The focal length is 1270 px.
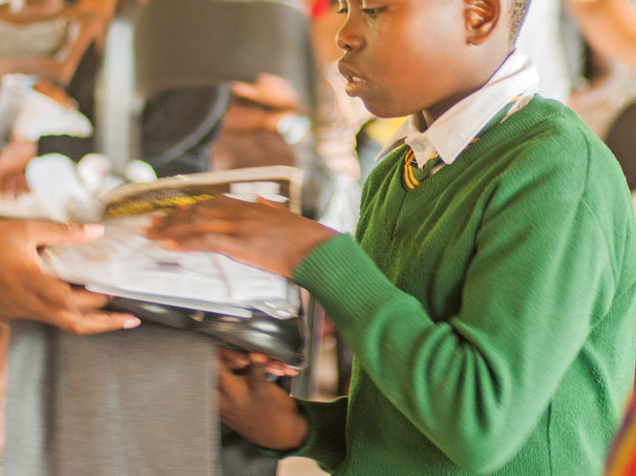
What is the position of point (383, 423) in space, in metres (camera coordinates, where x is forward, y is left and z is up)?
(1.07, -0.06, -0.16)

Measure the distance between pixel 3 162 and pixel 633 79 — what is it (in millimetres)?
6847

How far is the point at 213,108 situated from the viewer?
322 centimetres

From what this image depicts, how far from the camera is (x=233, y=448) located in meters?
1.22

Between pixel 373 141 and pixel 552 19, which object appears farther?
pixel 373 141

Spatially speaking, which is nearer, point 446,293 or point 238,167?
point 446,293

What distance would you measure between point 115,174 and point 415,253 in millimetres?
2014

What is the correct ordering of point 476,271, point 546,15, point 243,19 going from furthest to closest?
point 243,19, point 546,15, point 476,271

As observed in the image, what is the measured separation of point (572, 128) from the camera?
1035 millimetres

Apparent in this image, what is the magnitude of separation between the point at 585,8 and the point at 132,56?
3.67ft

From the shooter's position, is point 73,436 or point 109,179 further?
point 109,179

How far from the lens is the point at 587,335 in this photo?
1029mm

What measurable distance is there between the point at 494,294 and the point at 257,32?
215 centimetres

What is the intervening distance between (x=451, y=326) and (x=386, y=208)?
22 centimetres

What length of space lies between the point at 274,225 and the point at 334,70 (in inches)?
92.6

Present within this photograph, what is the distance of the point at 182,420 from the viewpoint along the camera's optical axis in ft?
3.60

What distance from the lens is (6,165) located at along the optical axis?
128 inches

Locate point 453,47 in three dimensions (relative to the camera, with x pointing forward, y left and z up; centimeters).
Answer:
(109, -12, 17)

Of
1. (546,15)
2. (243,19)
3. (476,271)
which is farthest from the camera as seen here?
(243,19)

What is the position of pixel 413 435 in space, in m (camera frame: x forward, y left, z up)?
(1.05, -0.08, -0.16)

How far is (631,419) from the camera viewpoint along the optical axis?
567 mm

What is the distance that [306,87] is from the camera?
3.02 meters

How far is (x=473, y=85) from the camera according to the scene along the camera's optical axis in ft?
3.65
